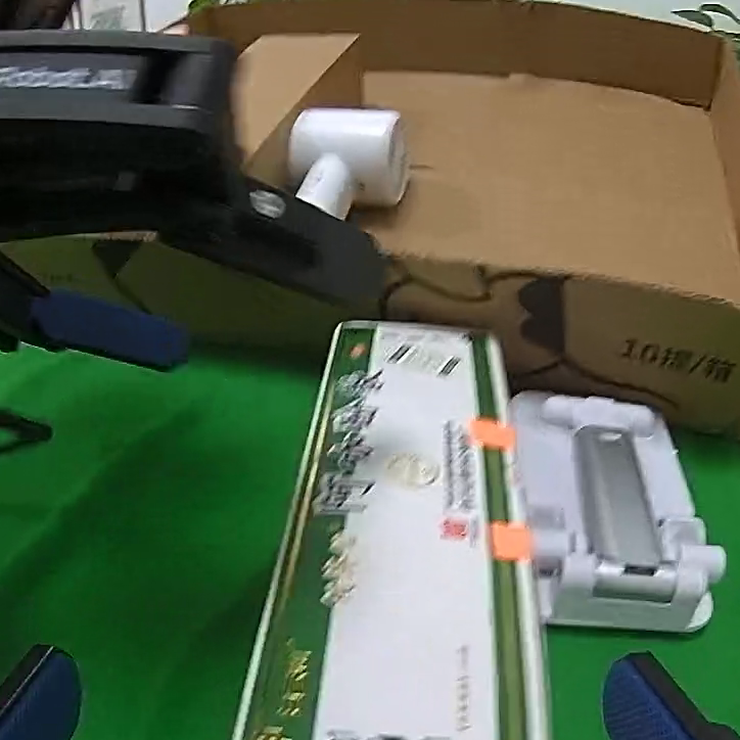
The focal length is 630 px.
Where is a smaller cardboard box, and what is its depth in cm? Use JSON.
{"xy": [395, 715], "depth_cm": 11.5}
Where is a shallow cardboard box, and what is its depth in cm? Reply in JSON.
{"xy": [599, 203], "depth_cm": 30.4}
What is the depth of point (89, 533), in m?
0.20
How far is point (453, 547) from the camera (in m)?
0.14
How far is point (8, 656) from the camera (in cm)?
16.6
